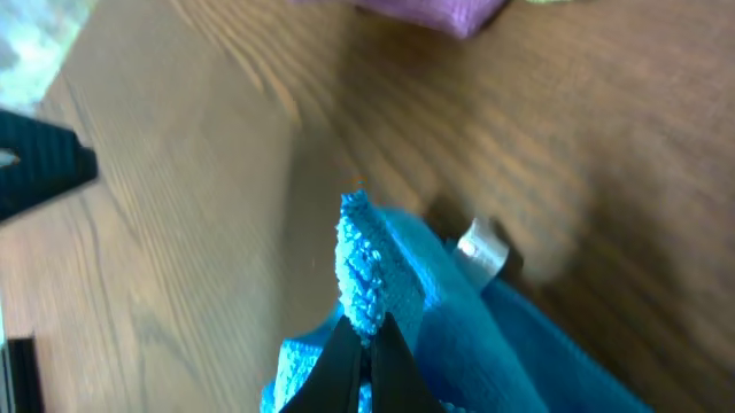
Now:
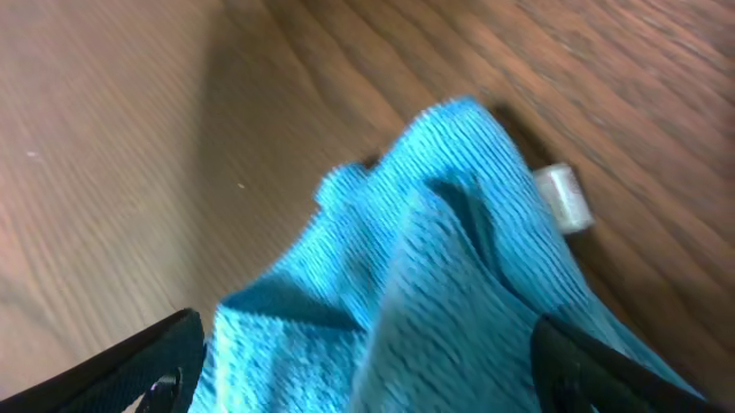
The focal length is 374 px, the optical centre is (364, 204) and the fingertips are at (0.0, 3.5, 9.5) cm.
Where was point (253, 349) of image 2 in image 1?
[303, 367]
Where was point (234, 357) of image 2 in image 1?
[292, 373]
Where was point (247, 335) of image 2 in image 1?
[302, 358]
